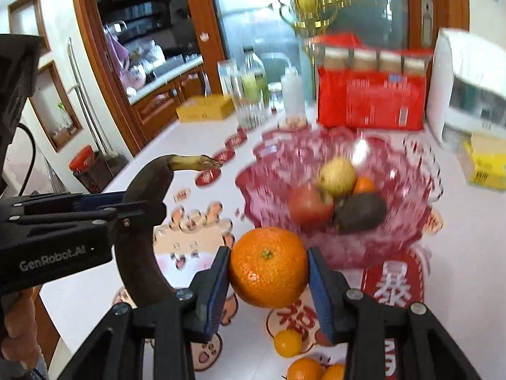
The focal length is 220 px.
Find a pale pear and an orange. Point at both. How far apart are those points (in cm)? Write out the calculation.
Pale pear: at (337, 177), depth ≈ 31.3 cm
Orange: at (269, 268), depth ≈ 10.0 cm
Gap across the image ≈ 11.6 cm
Depth gap = 31.3 − 10.0 = 21.3 cm
Distance = √(gap across the image² + depth gap²) = √(11.6² + 21.3²) = 24.3 cm
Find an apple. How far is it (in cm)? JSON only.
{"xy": [310, 204], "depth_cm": 29.2}
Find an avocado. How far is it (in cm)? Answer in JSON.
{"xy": [360, 213], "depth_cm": 27.7}
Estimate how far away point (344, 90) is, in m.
0.441
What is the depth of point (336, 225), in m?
0.304
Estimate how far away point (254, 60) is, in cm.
56.1
